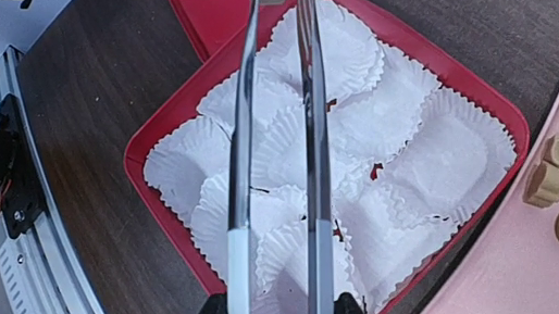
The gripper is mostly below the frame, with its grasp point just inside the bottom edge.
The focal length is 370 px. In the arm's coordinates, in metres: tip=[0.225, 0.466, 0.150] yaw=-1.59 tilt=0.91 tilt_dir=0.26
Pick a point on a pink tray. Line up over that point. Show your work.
Pink tray: pixel (528, 304)
Spot straight below the gripper: (282, 308)
Gap right in the picture ≈ 0.107 m
Gap up in the picture ≈ -0.026 m
Picture right, in the arm's axes = (cos(yaw), sin(yaw)) = (cos(-1.59), sin(-1.59)) = (-0.019, -1.000)
Picture up, in the arm's axes = (-sin(yaw), cos(yaw)) = (1.000, -0.019)
Move = gap right × picture right + gap up × picture up = 0.107 × (-0.019, -1.000) + (-0.026) × (1.000, -0.019) = (-0.028, -0.107) m
Goal = tip + move = (0.225, 0.466) + (-0.028, -0.107) = (0.197, 0.359) m
Length of the move = √((-0.028)² + (-0.107)²) = 0.111 m
Lined up to begin with (within 0.02 m)? 0.111 ≥ 0.02, so no
